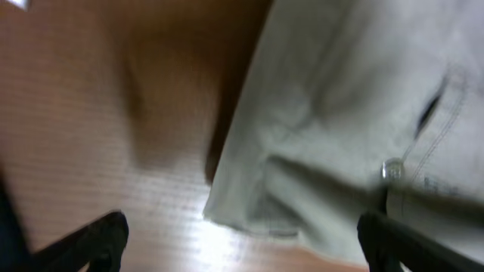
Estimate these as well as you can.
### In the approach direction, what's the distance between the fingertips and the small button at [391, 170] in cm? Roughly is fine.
6 centimeters.

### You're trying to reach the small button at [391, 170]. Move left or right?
Right.

